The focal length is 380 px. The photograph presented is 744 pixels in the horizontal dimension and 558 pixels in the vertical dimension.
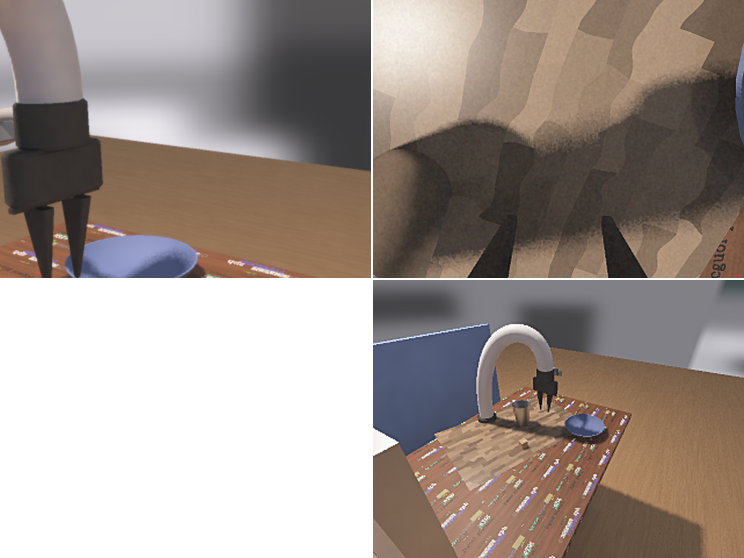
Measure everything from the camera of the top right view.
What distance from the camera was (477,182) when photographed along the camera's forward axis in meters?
0.252

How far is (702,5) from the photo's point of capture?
20.5 centimetres

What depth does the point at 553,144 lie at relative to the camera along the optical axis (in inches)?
9.46

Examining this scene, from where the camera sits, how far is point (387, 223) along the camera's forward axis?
0.172 metres

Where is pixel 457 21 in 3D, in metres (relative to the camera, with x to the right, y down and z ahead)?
(-0.057, -0.067, 0.213)

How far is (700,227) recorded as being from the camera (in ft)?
0.854

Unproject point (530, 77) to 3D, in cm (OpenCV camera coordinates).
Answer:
(-1.7, -3.7, 22.4)

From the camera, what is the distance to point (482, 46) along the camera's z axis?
218 mm

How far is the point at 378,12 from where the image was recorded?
21.3 centimetres

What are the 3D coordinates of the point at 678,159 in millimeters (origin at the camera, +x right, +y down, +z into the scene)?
(77, 14, 241)

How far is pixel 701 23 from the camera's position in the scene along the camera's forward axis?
20.8 centimetres

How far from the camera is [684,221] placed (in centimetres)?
25.9
